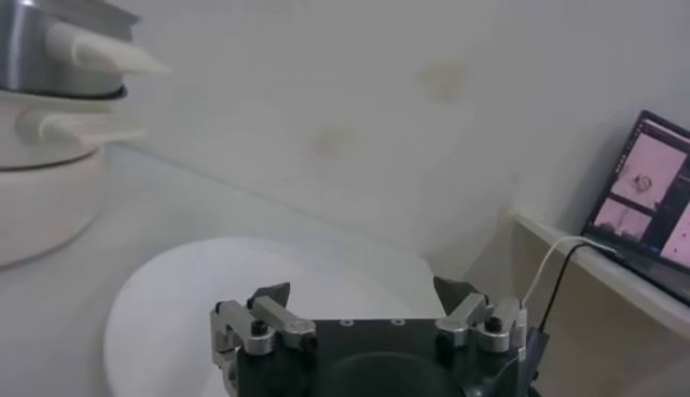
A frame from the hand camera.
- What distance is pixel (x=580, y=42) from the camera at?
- 63.1 cm
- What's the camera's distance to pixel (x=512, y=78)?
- 64.1 cm
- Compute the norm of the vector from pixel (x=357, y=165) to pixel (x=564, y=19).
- 44.4 cm
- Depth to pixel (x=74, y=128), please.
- 25.3 cm
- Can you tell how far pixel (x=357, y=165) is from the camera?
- 66.8 cm
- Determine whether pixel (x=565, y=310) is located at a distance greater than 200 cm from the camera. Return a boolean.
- false
